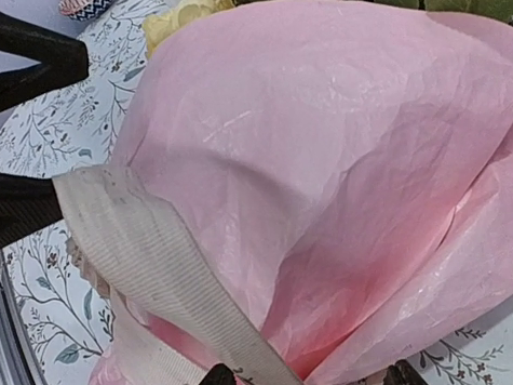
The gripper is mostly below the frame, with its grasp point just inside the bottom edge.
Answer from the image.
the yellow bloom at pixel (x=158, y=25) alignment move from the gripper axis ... 0.100 meters to the left; 0.095 meters up
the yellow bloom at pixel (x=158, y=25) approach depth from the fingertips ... 0.183 meters
